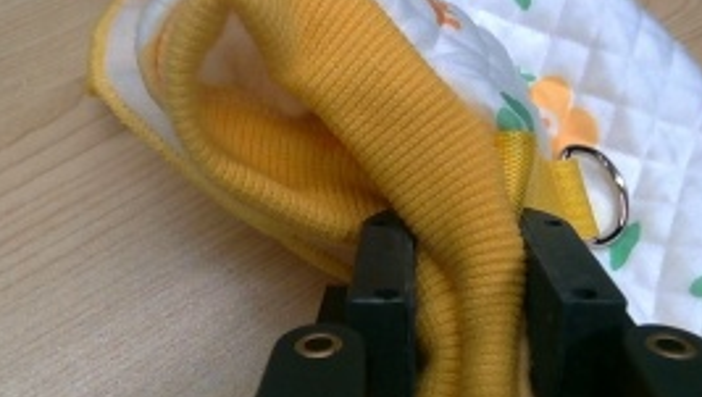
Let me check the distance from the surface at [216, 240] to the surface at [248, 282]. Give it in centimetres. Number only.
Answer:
1.4
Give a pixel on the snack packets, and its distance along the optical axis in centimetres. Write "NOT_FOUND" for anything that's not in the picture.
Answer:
NOT_FOUND
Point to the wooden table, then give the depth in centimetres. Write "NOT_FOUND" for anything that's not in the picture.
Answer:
[3, 235], 15.0 centimetres
